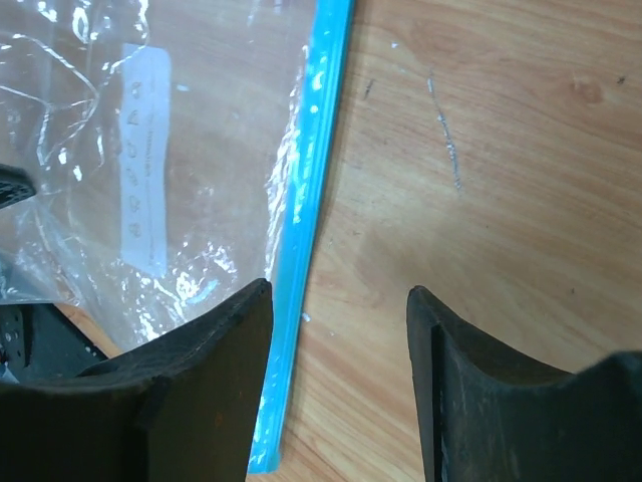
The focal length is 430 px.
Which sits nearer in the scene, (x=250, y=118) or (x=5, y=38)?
(x=250, y=118)

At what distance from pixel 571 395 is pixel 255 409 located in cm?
10.0

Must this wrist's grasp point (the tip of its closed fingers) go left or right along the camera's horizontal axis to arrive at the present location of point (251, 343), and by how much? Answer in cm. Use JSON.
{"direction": "left", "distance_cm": 2.5}

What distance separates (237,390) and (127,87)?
0.651 ft

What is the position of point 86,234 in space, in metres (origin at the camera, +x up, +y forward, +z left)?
(0.005, 0.305, 0.158)

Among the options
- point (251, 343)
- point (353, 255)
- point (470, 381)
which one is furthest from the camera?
point (353, 255)

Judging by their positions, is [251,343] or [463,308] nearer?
[251,343]

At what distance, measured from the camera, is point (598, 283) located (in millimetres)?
123

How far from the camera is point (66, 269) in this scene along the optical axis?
0.333 metres

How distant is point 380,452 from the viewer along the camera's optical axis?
0.625 feet

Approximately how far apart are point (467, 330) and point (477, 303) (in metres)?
0.056

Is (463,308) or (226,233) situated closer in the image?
(463,308)

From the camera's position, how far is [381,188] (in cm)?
16.1

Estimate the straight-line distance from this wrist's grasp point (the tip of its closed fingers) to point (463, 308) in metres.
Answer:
0.046

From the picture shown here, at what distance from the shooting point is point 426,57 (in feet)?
0.457

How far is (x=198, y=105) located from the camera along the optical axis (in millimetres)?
210

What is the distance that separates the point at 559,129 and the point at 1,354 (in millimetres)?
525

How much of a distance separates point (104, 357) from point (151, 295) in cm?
10.2

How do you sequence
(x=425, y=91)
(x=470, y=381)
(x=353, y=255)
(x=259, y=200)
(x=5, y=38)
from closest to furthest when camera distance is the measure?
(x=470, y=381) < (x=425, y=91) < (x=353, y=255) < (x=259, y=200) < (x=5, y=38)

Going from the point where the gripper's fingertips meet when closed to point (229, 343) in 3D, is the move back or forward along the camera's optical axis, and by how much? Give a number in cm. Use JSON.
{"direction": "back", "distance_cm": 5.1}

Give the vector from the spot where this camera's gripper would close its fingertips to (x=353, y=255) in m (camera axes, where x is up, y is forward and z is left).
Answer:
(0.011, 0.026, -0.007)

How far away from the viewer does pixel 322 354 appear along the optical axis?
19.9 cm

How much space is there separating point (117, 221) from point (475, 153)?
22.6cm

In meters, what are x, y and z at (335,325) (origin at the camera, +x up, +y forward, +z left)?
(-0.037, 0.190, -0.007)

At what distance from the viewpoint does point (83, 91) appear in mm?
267

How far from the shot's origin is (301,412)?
0.709 ft

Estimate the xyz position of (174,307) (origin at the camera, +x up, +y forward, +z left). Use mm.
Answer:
(-39, 262, 86)
